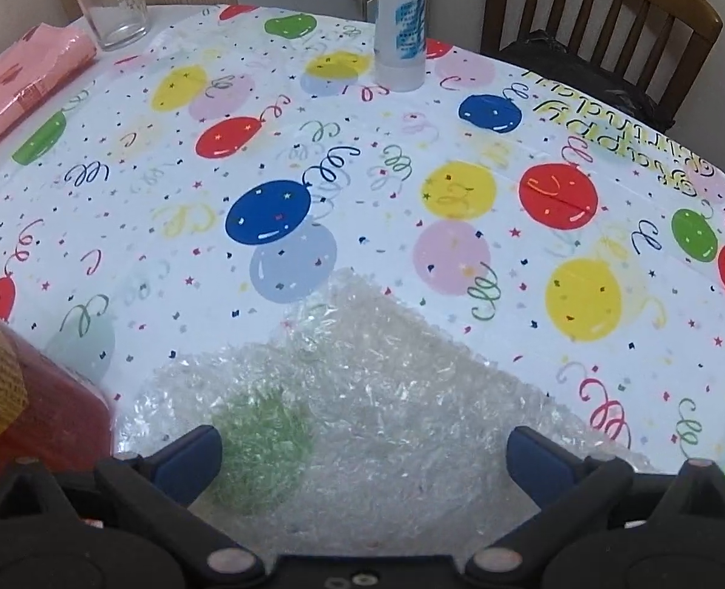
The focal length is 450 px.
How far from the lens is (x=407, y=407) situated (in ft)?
0.537

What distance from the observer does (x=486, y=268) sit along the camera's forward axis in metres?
0.198

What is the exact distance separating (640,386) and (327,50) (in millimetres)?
294

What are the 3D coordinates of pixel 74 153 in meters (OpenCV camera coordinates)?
(-0.198, -0.101, 0.256)

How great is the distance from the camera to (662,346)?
17.5 centimetres

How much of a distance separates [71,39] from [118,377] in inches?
13.22

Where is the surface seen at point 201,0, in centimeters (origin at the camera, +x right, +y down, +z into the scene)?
(-16.7, -31.1, 38.0)

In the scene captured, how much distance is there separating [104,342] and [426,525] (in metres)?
0.159

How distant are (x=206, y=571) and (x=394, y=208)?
188mm

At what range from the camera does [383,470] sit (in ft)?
0.505

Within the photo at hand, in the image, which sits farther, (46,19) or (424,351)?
(46,19)

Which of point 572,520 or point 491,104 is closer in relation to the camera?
point 572,520

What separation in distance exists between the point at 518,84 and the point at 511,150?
77 mm

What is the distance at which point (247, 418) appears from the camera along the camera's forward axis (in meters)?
0.165

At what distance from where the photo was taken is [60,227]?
22.1 centimetres

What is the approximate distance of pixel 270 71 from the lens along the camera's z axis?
0.286 m

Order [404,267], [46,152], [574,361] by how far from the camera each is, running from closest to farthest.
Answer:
[574,361] < [404,267] < [46,152]

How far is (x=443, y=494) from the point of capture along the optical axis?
0.487ft

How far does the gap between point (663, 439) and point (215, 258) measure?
0.217 metres

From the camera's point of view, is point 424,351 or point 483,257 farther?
point 483,257

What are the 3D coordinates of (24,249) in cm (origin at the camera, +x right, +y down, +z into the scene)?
(-20.2, -3.1, 21.5)

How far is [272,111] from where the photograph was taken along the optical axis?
261 millimetres

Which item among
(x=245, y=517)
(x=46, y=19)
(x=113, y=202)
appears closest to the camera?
(x=245, y=517)
